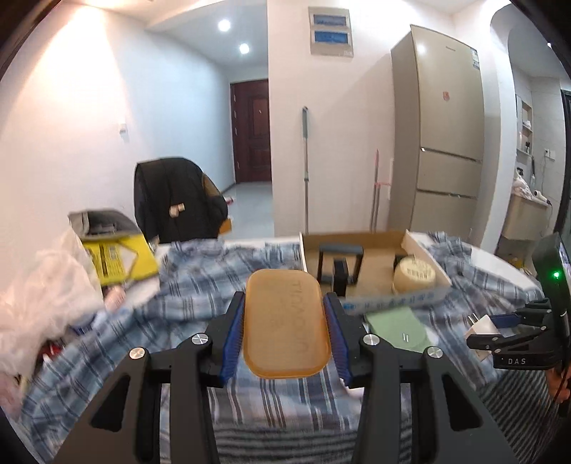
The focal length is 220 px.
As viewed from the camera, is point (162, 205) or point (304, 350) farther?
point (162, 205)

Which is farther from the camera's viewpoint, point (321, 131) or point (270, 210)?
point (270, 210)

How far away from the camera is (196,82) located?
2355 millimetres

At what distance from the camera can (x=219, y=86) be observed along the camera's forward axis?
120.81 inches

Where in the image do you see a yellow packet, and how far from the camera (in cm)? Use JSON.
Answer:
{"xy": [120, 261], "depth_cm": 37.8}

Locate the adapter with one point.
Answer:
(483, 327)

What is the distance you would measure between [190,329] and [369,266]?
1.079 feet

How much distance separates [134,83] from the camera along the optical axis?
1.259 meters

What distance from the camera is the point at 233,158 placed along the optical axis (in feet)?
13.699

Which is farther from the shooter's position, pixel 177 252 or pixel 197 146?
pixel 197 146

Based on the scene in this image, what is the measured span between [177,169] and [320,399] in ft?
4.665

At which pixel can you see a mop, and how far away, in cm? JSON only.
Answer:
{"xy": [306, 168], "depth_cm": 157.0}

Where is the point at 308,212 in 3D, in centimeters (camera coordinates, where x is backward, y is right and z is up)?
(-172.9, 18.4, 22.7)

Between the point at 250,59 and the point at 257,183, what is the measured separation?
2528 millimetres

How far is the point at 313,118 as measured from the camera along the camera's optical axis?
1.422 meters

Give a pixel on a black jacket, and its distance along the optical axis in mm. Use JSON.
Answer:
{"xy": [175, 200], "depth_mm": 1272}

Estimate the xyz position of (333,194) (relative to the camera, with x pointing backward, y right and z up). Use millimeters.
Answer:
(-1646, 372, 359)

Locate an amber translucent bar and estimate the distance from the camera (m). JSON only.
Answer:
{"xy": [284, 323], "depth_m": 0.102}

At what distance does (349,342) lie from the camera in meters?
0.073

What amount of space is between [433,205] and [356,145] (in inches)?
28.22

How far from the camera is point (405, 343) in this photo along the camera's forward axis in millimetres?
209

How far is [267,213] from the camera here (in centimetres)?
283.6

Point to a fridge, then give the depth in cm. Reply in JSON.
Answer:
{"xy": [439, 132], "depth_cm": 90.7}
